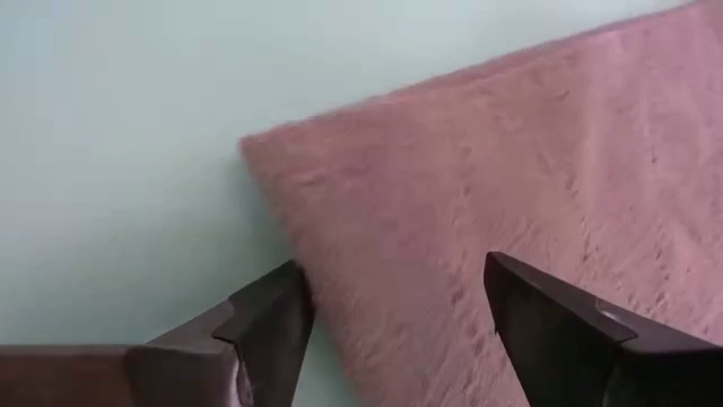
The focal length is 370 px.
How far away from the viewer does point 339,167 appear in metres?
0.11

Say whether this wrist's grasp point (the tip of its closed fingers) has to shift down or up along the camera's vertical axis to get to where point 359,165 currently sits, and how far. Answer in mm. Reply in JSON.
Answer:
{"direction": "up", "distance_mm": 32}

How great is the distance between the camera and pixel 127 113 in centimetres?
9.0

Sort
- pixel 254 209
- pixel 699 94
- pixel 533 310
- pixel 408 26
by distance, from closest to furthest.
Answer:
pixel 533 310 → pixel 254 209 → pixel 408 26 → pixel 699 94

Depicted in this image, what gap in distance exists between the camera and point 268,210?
10.4cm

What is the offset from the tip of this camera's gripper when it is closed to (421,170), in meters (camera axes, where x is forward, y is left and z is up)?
(0.011, -0.009, 0.031)

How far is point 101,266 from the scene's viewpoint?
8.6cm

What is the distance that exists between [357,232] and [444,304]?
39 mm

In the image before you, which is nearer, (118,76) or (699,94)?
(118,76)

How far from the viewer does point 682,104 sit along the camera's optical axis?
185mm

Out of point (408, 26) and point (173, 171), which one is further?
point (408, 26)

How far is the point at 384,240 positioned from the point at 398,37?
7.0 cm

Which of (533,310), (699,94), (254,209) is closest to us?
(533,310)

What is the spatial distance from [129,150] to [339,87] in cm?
6.1

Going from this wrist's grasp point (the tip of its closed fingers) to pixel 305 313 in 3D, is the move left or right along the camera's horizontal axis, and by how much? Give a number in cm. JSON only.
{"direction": "left", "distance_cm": 2.5}

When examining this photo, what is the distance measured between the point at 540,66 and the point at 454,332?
0.11 meters

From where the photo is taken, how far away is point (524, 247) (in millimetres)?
136

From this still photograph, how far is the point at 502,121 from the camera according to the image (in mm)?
136

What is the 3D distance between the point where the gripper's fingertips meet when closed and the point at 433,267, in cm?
1.6

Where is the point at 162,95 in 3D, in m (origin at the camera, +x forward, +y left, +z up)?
(0.093, 0.052, 0.029)

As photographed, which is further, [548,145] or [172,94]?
[548,145]

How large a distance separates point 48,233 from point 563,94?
17.6 centimetres

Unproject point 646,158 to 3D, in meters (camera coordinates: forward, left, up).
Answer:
(0.169, -0.132, 0.023)

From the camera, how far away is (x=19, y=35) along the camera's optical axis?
0.08 meters

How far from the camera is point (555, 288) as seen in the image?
79 millimetres

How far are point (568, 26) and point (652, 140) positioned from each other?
67 mm

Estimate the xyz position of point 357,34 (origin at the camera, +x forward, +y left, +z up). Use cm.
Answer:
(11.9, 0.2, 5.6)
